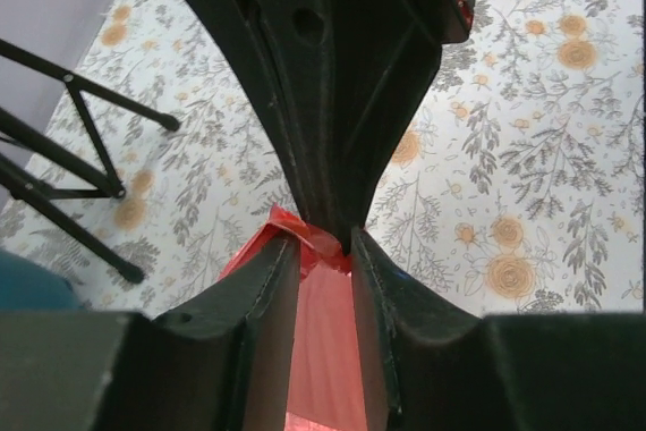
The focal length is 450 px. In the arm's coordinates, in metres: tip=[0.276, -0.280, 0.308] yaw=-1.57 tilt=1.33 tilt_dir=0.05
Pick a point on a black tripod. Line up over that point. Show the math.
Black tripod: at (24, 185)
Where the gripper would land: (324, 237)
Gap right in the image ≈ -0.274 m
Gap up in the image ≈ 0.102 m
Image right, in the arm's axes = (cos(yaw), sin(yaw)) = (cos(-1.57), sin(-1.57)) = (0.001, -1.000)
Image up, in the arm's axes = (-sin(yaw), cos(yaw)) = (1.000, 0.001)
Move = gap right × image right + gap up × image up = -0.274 × (0.001, -1.000) + 0.102 × (1.000, 0.001) = (0.102, 0.274) m
New position = tip + move = (0.276, -0.280) + (0.102, 0.274) = (0.378, -0.006) m
Length of the move = √(0.102² + 0.274²) = 0.292 m
Lined up before moving (within 0.02 m)? 0.292 ≥ 0.02, so no
